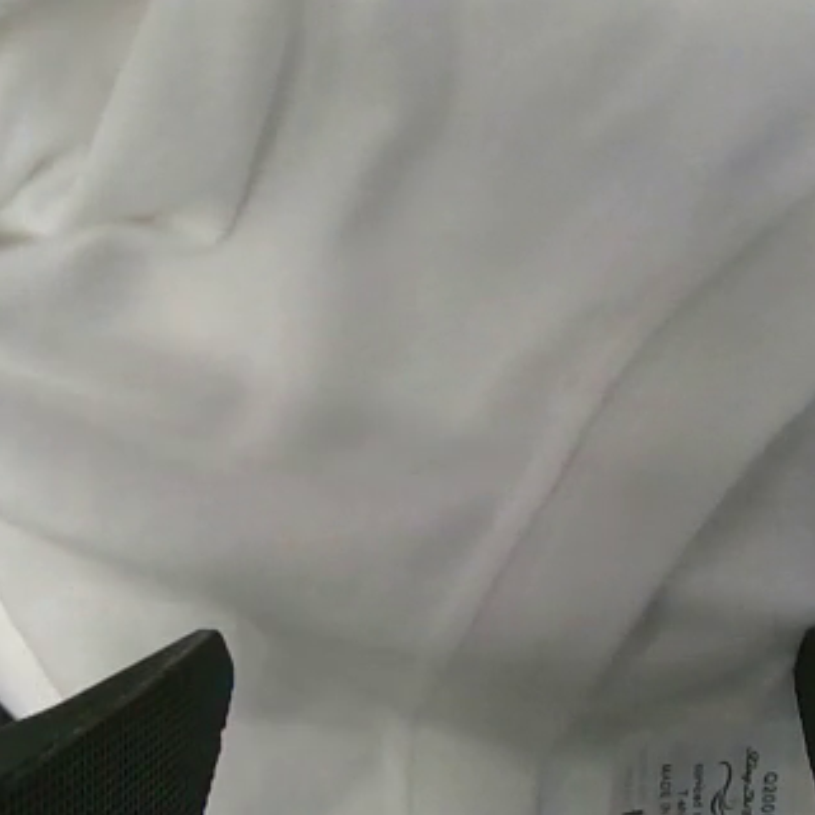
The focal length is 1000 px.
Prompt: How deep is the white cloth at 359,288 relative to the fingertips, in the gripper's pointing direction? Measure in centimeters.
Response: 3.9 centimeters

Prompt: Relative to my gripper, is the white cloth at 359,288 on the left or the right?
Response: left

